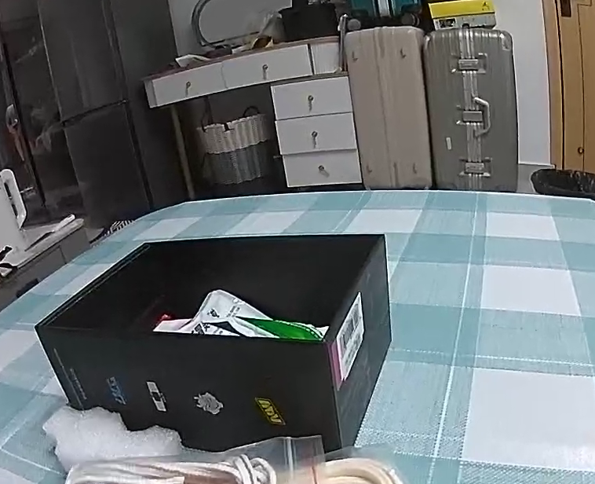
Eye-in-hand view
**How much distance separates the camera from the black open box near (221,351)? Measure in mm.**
199 mm

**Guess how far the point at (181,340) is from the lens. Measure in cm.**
20.5 cm

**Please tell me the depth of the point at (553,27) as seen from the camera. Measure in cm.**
187.1 cm

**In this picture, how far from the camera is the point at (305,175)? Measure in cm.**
212.6 cm

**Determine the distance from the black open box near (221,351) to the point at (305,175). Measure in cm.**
195.8 cm

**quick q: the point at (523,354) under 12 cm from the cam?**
no

